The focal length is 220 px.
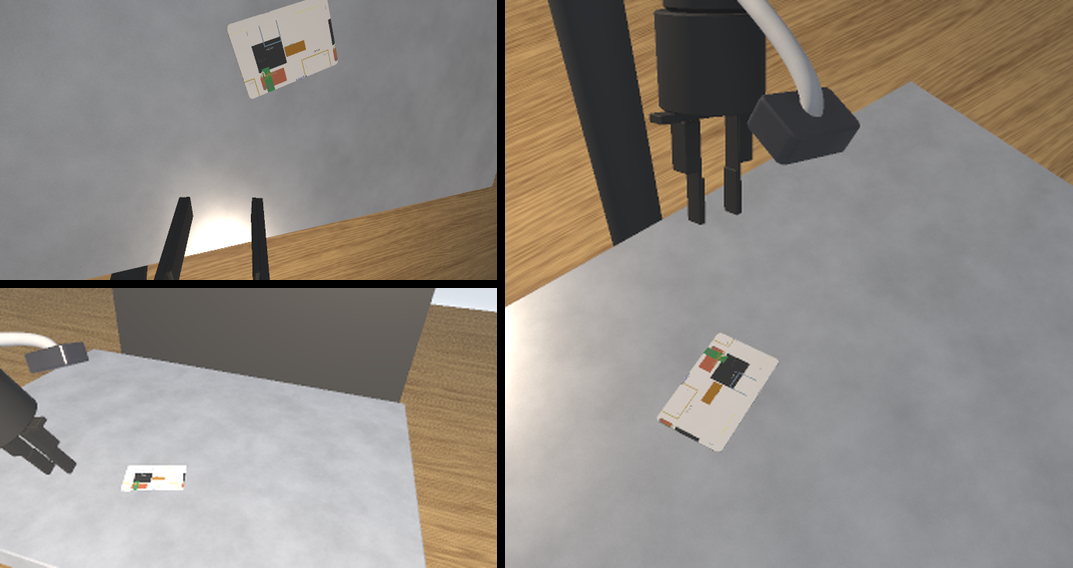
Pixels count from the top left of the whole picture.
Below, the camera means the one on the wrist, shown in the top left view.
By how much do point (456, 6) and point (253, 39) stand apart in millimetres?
225

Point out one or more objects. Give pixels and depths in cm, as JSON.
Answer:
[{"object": "card", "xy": [283, 45], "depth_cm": 17.2}]

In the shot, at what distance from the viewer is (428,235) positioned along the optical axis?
1.526m

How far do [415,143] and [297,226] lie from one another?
0.166 metres

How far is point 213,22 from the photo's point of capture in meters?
0.152

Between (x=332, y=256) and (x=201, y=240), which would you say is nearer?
(x=201, y=240)

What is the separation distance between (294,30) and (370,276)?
1.707 m

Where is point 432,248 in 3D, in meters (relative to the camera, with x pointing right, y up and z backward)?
(1.302, -0.765, -1.586)

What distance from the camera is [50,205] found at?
0.143m

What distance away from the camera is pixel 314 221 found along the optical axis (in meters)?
0.228

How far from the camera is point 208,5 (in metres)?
0.148

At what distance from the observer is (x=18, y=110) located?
0.417 ft

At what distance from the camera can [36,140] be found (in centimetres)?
13.3

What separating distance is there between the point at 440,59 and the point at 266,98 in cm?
20.3

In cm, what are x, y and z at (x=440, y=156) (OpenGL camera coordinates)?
(23.5, -2.0, -27.6)

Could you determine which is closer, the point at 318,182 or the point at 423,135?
the point at 318,182

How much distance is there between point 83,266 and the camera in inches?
6.27

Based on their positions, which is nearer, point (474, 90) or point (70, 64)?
point (70, 64)
